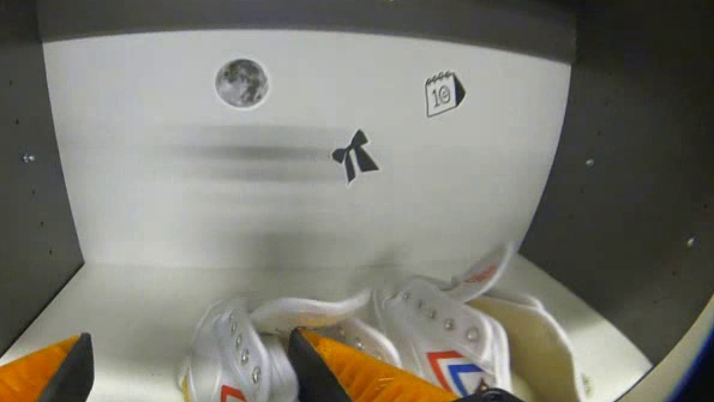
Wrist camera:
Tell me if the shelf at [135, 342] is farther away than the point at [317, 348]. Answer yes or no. Yes.
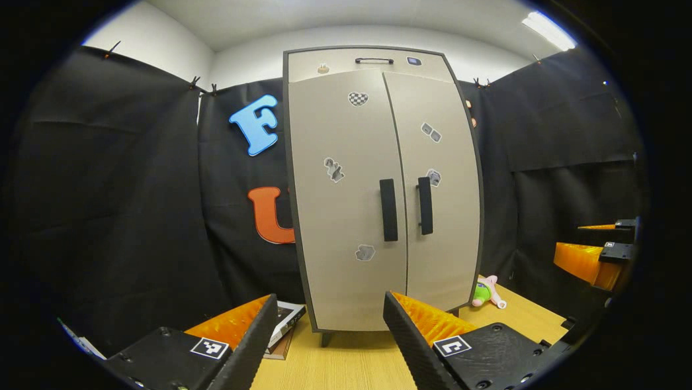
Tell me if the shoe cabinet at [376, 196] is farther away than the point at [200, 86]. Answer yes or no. No.
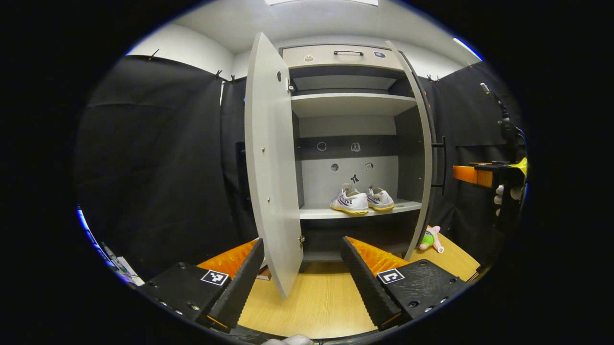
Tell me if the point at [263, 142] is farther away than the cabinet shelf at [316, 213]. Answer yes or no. No.
